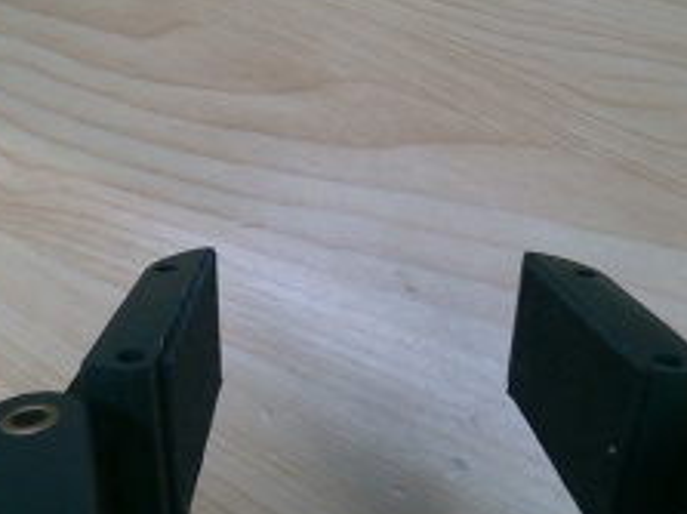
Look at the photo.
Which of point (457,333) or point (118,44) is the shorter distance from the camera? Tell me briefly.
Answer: Comparing how far point (457,333) and point (118,44) are from the camera, the nearer is point (457,333).
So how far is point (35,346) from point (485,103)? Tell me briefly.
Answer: The real-world distance between point (35,346) and point (485,103) is approximately 13.1 centimetres.
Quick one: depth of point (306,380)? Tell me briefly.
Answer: The estimated depth of point (306,380) from the camera is 14.7 centimetres.
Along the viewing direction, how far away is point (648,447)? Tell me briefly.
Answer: The camera is separated from point (648,447) by 7.5 centimetres.
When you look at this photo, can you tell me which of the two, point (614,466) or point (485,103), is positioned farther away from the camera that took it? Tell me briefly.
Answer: Between point (614,466) and point (485,103), the more distant from the lens is point (485,103).
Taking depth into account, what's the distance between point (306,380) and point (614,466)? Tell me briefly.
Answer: The real-world distance between point (306,380) and point (614,466) is approximately 8.0 centimetres.
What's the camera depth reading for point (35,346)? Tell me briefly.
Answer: The z-distance from the camera to point (35,346) is 15.0 centimetres.
